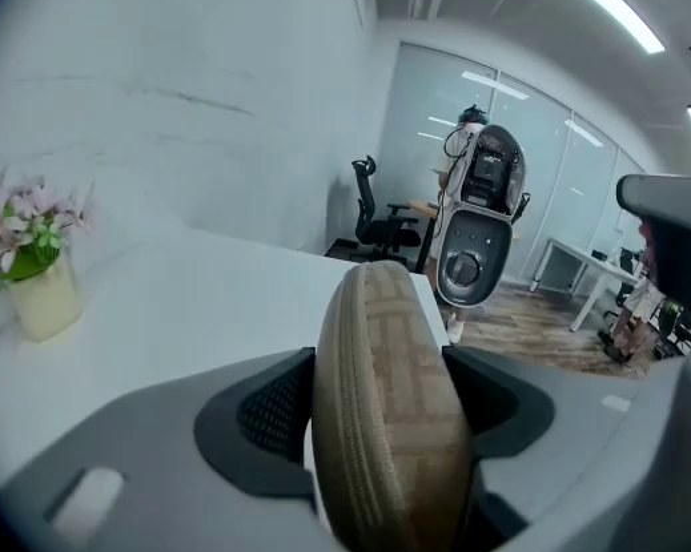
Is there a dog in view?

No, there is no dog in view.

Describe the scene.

A gripper holds a brown, patterned zippered item above a white surface, with a pot of pink flowers to the left. Behind it is an office with frosted glass panels, a black chair, desks and a wooden-look floor. A person stands near an open grey case, and someone else is partly visible at the right.

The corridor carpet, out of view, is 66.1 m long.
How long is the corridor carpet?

66.1 m

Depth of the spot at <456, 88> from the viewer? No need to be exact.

About 129 centimeters.

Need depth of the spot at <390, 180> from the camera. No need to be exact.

About 191 centimeters.

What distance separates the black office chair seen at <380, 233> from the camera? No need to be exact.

About 170 centimeters.

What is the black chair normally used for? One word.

Sitting

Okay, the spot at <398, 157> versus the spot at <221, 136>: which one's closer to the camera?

The spot at <221, 136>.

